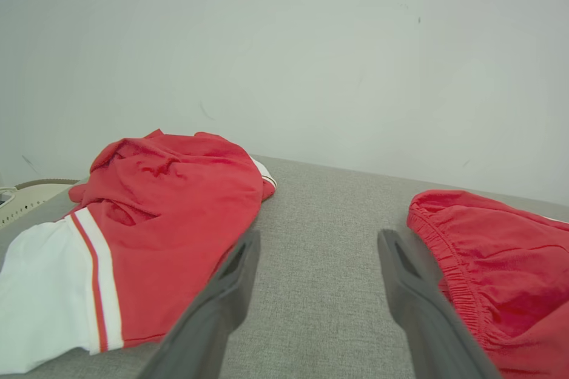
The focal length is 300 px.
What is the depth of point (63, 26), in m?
0.558
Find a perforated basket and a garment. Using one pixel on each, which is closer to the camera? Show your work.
Perforated basket: at (31, 193), depth ≈ 68.1 cm
Garment: at (109, 268), depth ≈ 18.9 cm
Depths: 18.9 < 68.1
Closer to the camera: garment
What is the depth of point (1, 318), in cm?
18.3
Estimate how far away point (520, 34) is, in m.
0.521
